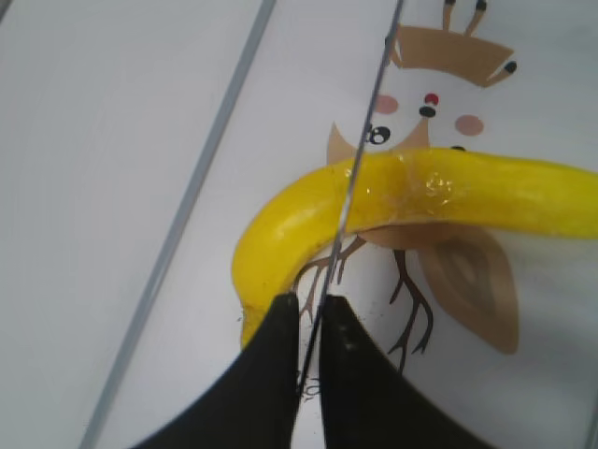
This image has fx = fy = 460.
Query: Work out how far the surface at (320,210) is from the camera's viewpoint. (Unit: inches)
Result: Its depth is about 8.1 in.
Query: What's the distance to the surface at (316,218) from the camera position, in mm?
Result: Approximately 206 mm.
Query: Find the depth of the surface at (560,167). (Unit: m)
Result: Somewhere near 0.195 m.
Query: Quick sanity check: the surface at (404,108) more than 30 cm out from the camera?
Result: no
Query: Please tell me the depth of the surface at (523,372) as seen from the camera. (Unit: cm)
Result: The depth is 20.5 cm.
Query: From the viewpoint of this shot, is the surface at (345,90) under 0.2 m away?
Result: no
